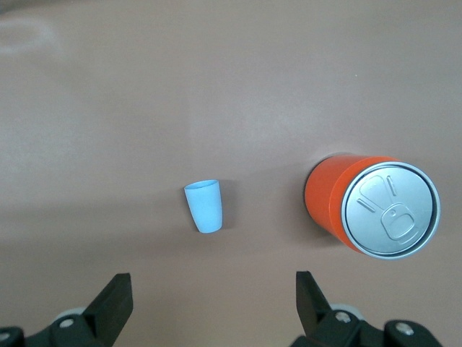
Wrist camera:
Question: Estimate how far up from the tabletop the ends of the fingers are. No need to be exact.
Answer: The tips are 49 cm up.

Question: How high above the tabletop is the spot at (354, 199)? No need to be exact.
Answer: It's 20 cm up.

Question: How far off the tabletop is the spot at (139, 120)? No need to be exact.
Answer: Its height is 0 cm.

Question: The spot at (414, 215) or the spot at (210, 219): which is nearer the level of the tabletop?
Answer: It's the spot at (210, 219).

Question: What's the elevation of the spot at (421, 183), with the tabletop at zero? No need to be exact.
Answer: Its height is 21 cm.

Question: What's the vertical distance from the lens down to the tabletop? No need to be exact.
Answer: The camera is at 65 cm.

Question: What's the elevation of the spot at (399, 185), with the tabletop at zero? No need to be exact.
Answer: It's 21 cm up.

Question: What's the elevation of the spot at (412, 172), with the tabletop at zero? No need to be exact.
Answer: Its height is 21 cm.

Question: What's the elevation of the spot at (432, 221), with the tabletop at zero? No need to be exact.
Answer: Its height is 20 cm.

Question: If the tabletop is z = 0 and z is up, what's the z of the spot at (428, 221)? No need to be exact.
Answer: It's 20 cm up.

